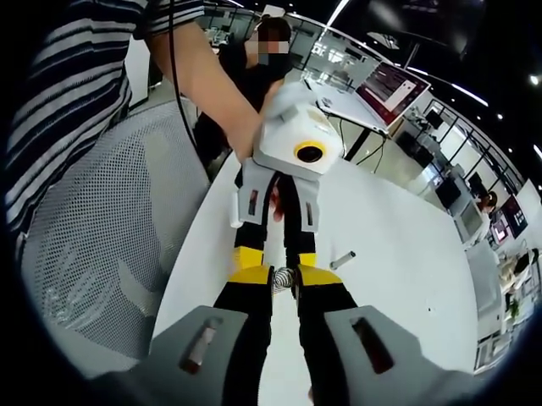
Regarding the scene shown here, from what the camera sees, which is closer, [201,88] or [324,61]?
[201,88]

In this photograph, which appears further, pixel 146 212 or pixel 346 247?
pixel 346 247

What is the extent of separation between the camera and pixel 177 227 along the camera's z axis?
25.1 centimetres

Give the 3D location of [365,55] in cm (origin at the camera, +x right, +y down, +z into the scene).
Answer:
(245.0, -390.6, 351.2)

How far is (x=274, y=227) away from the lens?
0.324 meters

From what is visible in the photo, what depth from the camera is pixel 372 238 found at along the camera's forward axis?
0.397 meters

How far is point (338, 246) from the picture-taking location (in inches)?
13.51

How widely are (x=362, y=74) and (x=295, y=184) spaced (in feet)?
18.107

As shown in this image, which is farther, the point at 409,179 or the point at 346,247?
the point at 409,179

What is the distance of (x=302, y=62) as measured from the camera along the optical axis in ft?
13.674

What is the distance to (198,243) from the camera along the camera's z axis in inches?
9.82

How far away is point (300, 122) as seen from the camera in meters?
0.133

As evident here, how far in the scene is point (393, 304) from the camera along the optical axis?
278 millimetres

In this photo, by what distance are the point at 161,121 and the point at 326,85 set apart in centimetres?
75.4

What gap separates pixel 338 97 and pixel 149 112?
65.6 centimetres

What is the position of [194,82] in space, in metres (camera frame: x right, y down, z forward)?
(-0.115, -0.151, 0.191)

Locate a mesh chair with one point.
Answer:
(93, 245)

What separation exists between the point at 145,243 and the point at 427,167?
5410 millimetres
